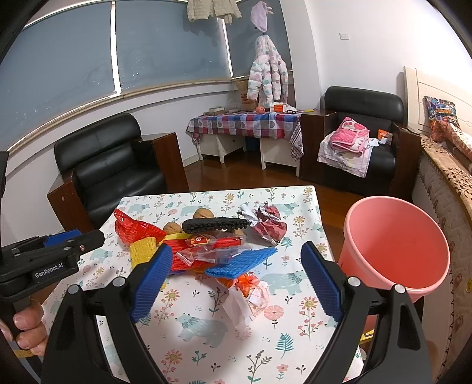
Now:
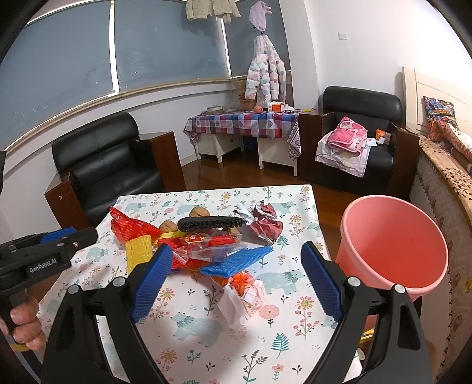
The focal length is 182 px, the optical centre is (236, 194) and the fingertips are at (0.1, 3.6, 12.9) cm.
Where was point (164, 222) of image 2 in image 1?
[168, 224]
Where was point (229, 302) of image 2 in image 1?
[234, 303]
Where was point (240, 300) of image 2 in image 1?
[245, 301]
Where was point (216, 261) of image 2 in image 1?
[221, 262]
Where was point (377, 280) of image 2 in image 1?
[378, 280]
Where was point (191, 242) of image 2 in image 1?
[197, 243]
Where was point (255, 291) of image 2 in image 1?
[260, 292]
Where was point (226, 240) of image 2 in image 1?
[231, 241]
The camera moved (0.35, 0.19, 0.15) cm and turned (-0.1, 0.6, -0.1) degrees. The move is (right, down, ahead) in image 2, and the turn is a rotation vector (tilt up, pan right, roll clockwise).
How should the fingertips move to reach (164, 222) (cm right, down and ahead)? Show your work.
In image 1: (168, 224)
Lens distortion: small
Corrected for the turn = (168, 224) rotated by (0.1, -0.6, 0.1) degrees = (166, 224)
Shift in x = 166 - 164 = 2 px, too small to triangulate
Estimated depth ≈ 31.0 cm
Right of the camera ≈ -13.1 cm
Down from the camera ≈ 5.0 cm
Offset = (right, down, depth) - fingertips = (-13.1, 5.0, 31.0) - (0.1, 3.6, 12.9) = (-13.2, 1.4, 18.1) cm
Between the fingers? no
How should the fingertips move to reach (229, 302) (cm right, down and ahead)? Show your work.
In image 1: (234, 303)
Lens distortion: too large to triangulate
Estimated depth ≈ 16.4 cm
Right of the camera ≈ -0.8 cm
Down from the camera ≈ 11.1 cm
Offset = (right, down, depth) - fingertips = (-0.8, 11.1, 16.4) - (0.1, 3.6, 12.9) = (-0.9, 7.5, 3.5) cm
Between the fingers? no
